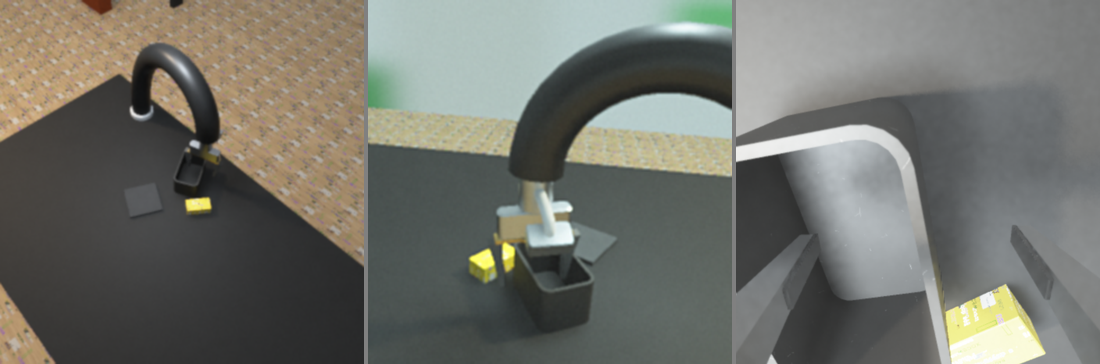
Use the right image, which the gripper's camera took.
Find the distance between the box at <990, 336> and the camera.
7.1 inches

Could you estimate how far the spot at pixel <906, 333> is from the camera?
6.7 inches

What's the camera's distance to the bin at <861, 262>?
7.5 inches

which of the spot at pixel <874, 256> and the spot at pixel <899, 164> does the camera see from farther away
the spot at pixel <874, 256>

